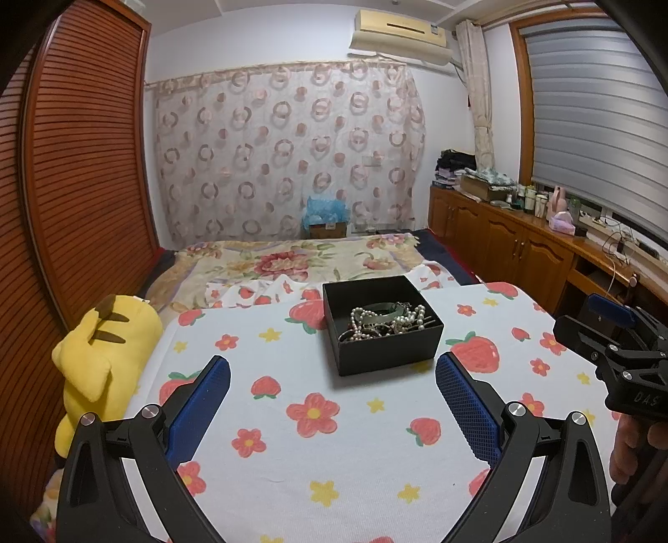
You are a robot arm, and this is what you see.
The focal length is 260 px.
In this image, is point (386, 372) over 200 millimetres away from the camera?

yep

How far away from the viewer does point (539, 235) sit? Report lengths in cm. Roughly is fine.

Its depth is about 107 centimetres.

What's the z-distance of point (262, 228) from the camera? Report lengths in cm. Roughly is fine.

Around 210 centimetres.

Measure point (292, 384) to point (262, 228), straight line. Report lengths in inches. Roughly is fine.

That's roughly 78 inches.

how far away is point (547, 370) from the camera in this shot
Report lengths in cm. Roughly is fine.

Roughly 26 centimetres.

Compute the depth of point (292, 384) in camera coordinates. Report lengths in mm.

The depth is 283 millimetres.

